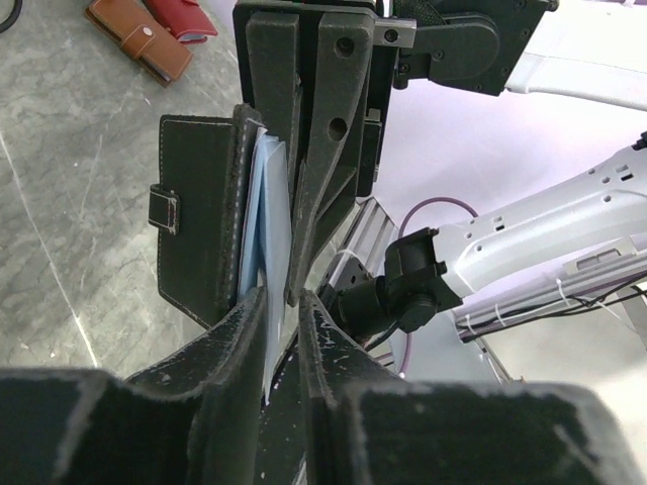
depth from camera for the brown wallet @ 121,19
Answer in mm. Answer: Depth: 445mm.
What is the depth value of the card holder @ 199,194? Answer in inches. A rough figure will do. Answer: Looks like 5in.
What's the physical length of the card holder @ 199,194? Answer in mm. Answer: Looks like 64mm.
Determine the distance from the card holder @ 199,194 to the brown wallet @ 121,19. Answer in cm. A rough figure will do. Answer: My estimate is 41cm.
